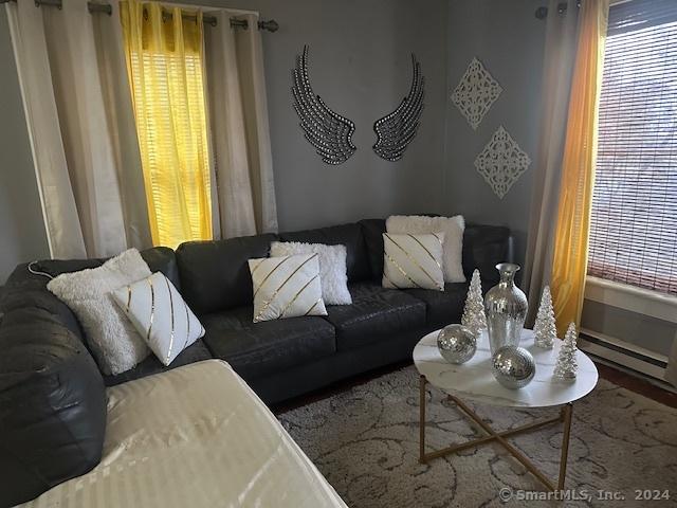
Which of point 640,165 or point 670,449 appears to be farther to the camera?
point 640,165

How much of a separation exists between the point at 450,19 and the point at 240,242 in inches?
100

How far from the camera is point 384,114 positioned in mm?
3482

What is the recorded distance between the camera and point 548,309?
1.95 meters

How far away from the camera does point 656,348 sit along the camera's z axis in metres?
2.63

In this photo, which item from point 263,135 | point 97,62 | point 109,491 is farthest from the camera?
point 263,135

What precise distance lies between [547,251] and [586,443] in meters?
1.31

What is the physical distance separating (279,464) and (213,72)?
2.36 meters

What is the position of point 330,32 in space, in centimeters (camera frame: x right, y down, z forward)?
(-6, -158, 314)

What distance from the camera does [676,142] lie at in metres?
2.41

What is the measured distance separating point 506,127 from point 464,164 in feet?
1.59

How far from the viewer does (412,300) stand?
271 centimetres

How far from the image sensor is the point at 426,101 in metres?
3.66

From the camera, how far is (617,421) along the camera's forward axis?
218 cm

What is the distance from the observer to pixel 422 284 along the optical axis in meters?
2.88

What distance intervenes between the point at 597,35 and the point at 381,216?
186 cm

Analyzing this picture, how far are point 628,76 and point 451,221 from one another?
132 centimetres

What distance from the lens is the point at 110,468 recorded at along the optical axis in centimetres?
125

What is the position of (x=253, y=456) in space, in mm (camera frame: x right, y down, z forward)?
(-246, 584, 1271)

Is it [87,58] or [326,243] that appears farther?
[326,243]

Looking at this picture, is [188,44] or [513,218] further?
[513,218]

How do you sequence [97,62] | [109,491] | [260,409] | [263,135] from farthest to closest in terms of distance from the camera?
1. [263,135]
2. [97,62]
3. [260,409]
4. [109,491]

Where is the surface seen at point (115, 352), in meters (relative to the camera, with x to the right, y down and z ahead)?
(-0.97, 0.43, 1.92)
